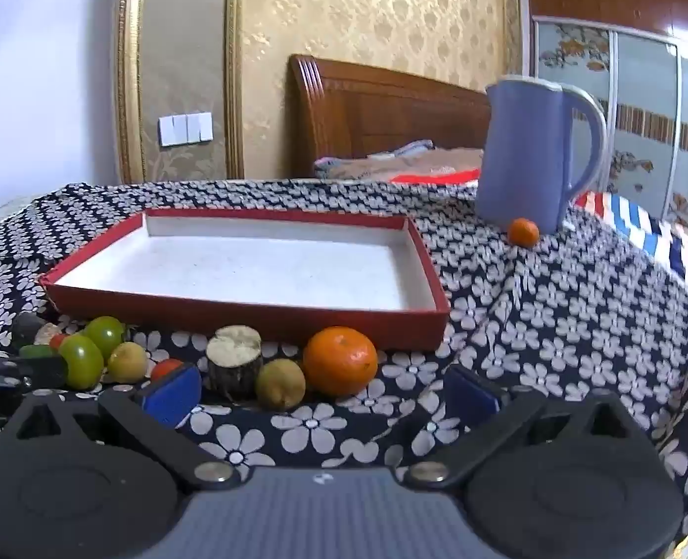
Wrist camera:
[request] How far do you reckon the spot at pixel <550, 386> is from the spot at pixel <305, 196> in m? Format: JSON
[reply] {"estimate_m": 0.464}
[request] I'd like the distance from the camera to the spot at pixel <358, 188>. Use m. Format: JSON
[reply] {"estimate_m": 0.619}
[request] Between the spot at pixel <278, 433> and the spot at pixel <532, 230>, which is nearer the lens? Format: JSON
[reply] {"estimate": "spot at pixel <278, 433>"}
